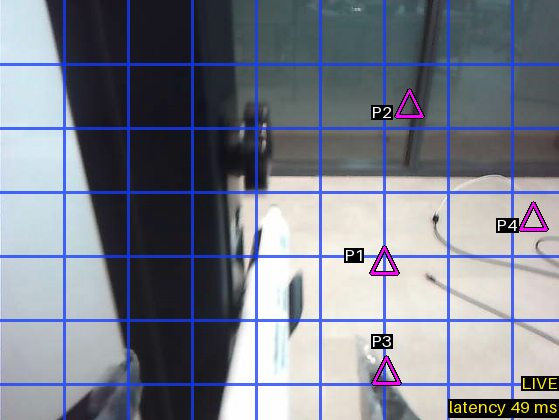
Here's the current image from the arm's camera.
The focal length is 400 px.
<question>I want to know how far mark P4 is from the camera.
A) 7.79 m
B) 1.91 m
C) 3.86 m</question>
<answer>B)</answer>
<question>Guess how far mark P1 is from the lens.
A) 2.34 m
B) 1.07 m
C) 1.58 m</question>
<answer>C)</answer>
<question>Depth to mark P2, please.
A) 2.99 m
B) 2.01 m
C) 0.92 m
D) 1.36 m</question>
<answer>B)</answer>
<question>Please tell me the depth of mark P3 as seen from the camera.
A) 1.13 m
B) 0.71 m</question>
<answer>A)</answer>
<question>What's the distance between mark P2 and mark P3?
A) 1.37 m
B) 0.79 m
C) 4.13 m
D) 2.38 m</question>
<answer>A)</answer>
